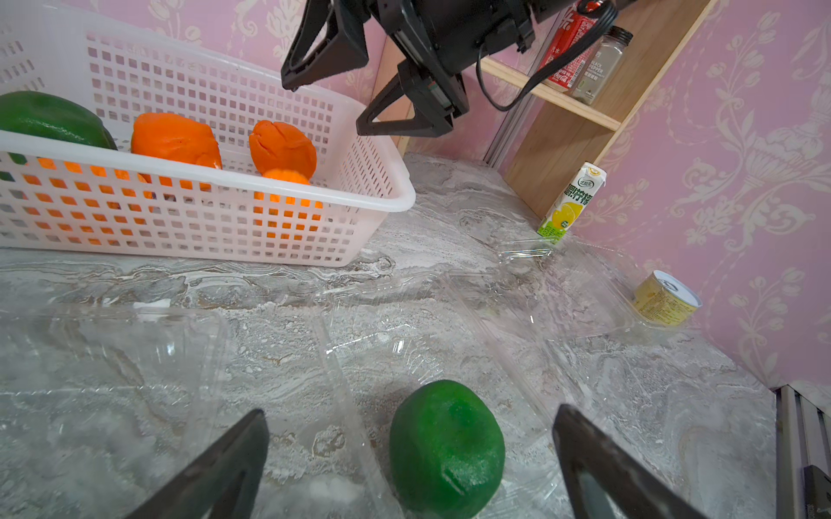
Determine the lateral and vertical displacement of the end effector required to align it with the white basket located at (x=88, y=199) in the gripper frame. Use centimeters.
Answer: left: 20.5 centimeters and up: 3.5 centimeters
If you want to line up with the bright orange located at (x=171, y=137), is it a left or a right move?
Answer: left
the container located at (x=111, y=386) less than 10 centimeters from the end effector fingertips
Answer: no
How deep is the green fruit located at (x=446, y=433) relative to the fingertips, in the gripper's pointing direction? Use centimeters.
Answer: 4.4 centimeters
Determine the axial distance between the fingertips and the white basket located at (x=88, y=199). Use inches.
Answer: 4.6 inches
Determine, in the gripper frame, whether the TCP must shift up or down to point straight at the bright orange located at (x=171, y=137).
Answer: up
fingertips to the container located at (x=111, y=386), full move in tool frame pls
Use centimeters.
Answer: left: 18.1 centimeters, down: 5.7 centimeters and forward: 6.0 centimeters
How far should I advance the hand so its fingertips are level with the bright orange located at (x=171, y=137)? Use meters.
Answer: 0.207 meters
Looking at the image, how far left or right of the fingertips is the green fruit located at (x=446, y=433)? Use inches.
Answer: right: 0.8 inches
